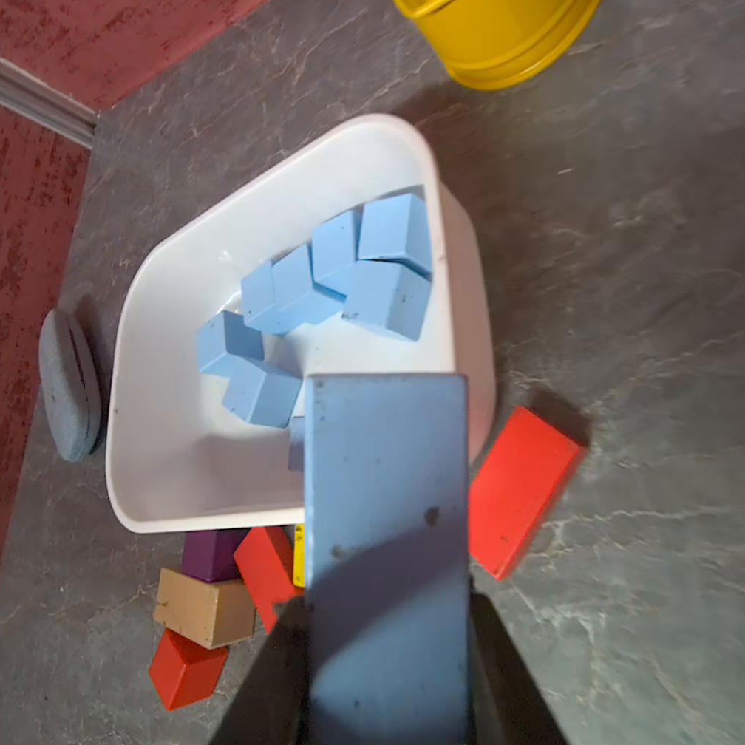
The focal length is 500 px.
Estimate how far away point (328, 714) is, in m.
0.082
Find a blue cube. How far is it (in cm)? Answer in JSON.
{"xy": [335, 235], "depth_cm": 26.6}
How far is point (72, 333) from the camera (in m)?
0.488
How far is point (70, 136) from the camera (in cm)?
66.8
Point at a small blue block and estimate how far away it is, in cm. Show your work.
Location: (395, 238)
Opposite edges: (394, 261), (404, 193)
Size in the image = sqrt((404 - 394)**2 + (261 - 193)**2) = 69 px
Actual size ~ 3.2 cm
Distance from the camera = focal length * actual size / size in the image = 500 * 3.2 / 69 = 23.2 cm
